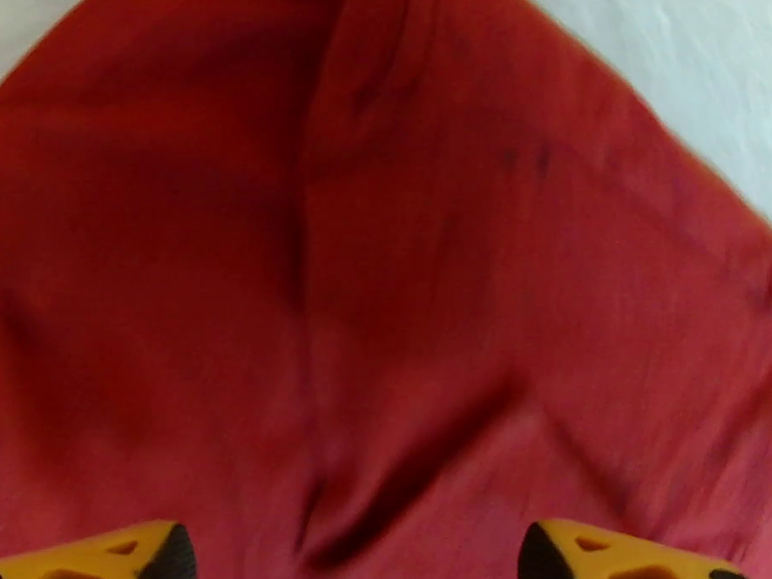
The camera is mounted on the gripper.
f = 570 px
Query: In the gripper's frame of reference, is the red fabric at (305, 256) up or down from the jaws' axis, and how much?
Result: up: 3.1 centimetres
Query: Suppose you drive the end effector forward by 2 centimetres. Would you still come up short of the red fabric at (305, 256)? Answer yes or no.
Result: yes
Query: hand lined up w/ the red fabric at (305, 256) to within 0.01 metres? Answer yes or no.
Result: no
